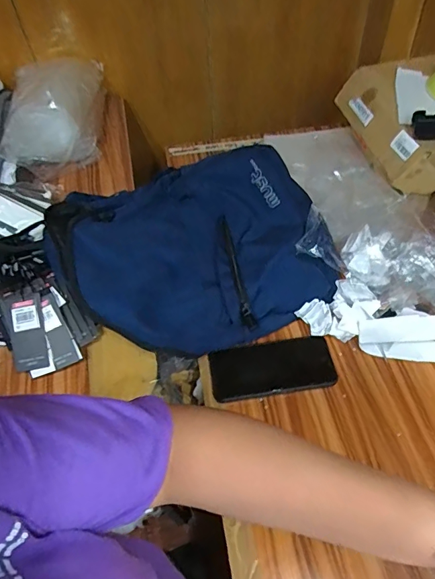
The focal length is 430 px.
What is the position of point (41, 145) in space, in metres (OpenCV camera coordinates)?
(-0.355, -0.291, 0.868)

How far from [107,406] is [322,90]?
45.22 inches

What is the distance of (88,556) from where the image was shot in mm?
238

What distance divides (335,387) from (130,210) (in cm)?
43.4

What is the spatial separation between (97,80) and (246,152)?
0.530 m

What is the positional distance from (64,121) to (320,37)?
684mm

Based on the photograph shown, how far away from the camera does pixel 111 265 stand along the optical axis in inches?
25.70

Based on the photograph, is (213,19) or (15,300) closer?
(15,300)

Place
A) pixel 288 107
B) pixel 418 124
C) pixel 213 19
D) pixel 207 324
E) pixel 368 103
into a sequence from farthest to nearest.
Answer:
pixel 288 107
pixel 213 19
pixel 368 103
pixel 418 124
pixel 207 324

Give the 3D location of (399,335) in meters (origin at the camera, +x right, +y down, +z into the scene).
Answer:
(0.255, 0.065, 0.597)

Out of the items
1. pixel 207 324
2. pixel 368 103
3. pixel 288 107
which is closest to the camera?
pixel 207 324

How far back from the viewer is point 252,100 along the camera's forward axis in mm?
1176

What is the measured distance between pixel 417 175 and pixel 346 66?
1.997 feet

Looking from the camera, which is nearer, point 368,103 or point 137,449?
point 137,449

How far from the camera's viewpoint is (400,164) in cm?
70.9

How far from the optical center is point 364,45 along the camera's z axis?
3.658 ft

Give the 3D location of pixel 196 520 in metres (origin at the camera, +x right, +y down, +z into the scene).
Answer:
(-0.064, 0.706, 1.293)

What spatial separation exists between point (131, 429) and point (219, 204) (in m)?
0.527

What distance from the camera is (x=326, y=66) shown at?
3.716ft

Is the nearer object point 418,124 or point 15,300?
point 15,300

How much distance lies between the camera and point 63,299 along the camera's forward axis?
2.103 ft

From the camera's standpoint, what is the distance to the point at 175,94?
1.199 meters

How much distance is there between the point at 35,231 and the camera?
708 mm
